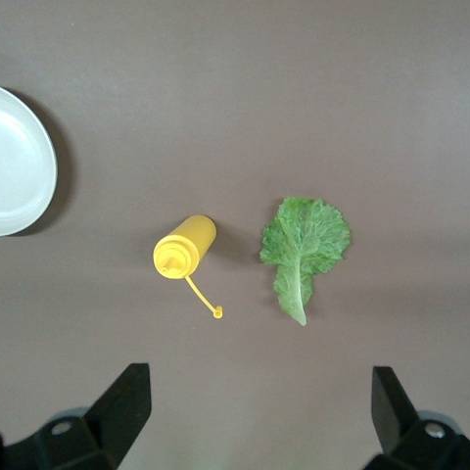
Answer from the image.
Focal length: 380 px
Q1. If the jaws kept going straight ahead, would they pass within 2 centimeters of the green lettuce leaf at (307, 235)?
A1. No.

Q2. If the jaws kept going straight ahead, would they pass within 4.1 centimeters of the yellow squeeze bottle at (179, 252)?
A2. No.

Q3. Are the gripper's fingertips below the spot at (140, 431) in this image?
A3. No.

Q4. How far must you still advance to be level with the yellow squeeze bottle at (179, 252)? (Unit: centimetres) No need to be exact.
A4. Approximately 22 centimeters.

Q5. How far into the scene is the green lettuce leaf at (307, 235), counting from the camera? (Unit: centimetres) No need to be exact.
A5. Approximately 51 centimeters.

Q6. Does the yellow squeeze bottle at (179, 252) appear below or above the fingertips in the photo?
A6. Above.

